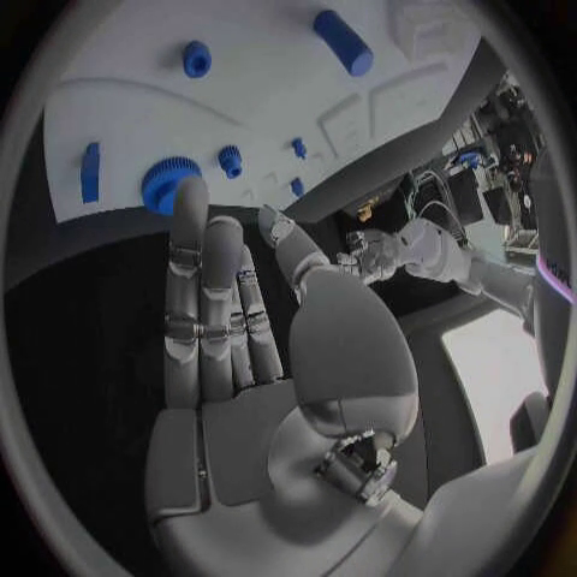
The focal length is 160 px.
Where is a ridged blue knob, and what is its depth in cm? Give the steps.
Position in the image: (228, 159)
Edges: (230, 146), (230, 178)
Size in the image = 178 − 146 = 32 px
Physical size ≈ 2.7 cm
Depth = focal length × physical size / size in the image = 160 × 2.7 / 32 = 13.5 cm
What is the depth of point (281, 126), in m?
0.13
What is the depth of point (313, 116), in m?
0.13
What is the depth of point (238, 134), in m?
0.12
